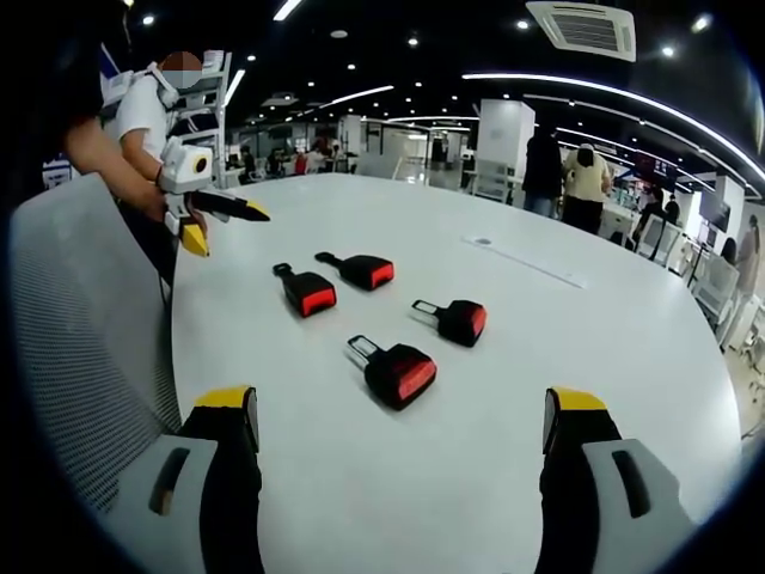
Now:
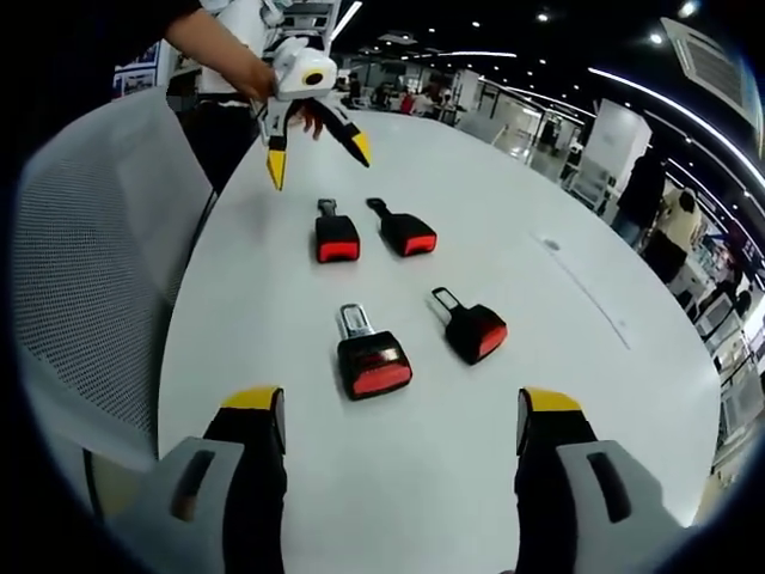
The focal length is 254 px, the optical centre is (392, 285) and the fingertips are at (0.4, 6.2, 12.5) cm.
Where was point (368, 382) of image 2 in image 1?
[408, 385]
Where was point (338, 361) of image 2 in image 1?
[368, 386]
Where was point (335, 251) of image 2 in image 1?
[315, 302]
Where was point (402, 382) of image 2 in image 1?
[431, 374]
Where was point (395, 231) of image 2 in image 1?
[355, 272]
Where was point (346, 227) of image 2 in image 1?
[315, 280]
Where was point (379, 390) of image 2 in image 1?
[417, 389]
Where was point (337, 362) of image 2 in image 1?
[368, 387]
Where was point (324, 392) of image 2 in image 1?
[371, 414]
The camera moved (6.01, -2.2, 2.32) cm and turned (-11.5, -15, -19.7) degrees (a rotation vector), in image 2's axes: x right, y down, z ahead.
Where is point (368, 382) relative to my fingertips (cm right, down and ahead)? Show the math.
Same point in image 1: (408, 385)
Lens distortion: small
With the camera's turn undone = (408, 385) rotated by (11.5, 15, 19.7) degrees = (447, 344)
Shift in x = 447 - 368 = 79 px
Pixels from centre = 447 - 392 = 55 px
Depth = (focal length × move right - pixels from centre × move ahead) / shift = (254 × 6.01 - 55 × 2.32) / 79 = (1526.54 - 127.6) / 79 = 1398.94 / 79 = 17.7 cm
Right of the camera ≈ -1.7 cm
Down from the camera ≈ 7.1 cm
Offset = (right, down, depth) - fingertips = (-1.7, 7.1, 17.7) - (0.4, 6.2, 12.5) = (-2.1, 0.9, 5.2) cm
Is that point where the fingertips would close? no
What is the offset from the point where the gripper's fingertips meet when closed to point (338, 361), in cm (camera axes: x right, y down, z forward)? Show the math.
Same point in image 1: (368, 386)
Lens distortion: small
With the camera's turn undone = (368, 386) rotated by (11.5, 15, 19.7) degrees = (411, 329)
Shift in x = 411 - 338 = 73 px
Pixels from centre = 411 - 392 = 19 px
Depth = (focal length × move right - pixels from centre × move ahead) / shift = (254 × 6.01 - 19 × 2.32) / 73 = (1526.54 - 44.08) / 73 = 1482.46 / 73 = 20.3 cm
Right of the camera ≈ -4.5 cm
Down from the camera ≈ 6.4 cm
Offset = (right, down, depth) - fingertips = (-4.5, 6.4, 20.3) - (0.4, 6.2, 12.5) = (-4.9, 0.2, 7.8) cm
Is that point where the fingertips would close? no
